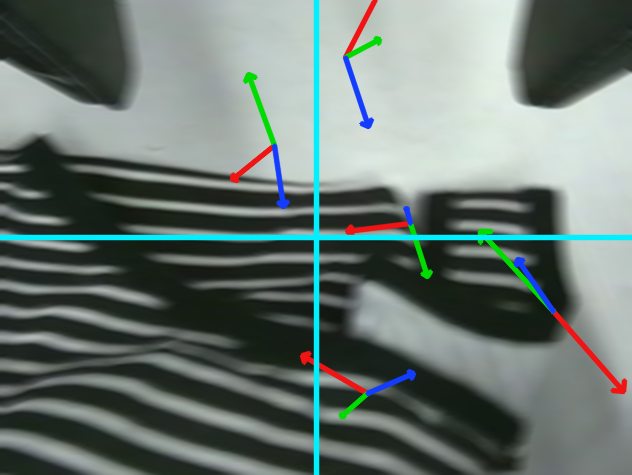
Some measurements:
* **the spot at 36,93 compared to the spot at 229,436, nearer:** The spot at 229,436
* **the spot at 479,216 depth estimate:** 259 mm
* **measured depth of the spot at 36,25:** 104 mm
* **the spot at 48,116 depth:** 270 mm
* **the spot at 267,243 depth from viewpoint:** 262 mm
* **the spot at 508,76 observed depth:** 302 mm
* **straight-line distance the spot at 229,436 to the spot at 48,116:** 145 mm
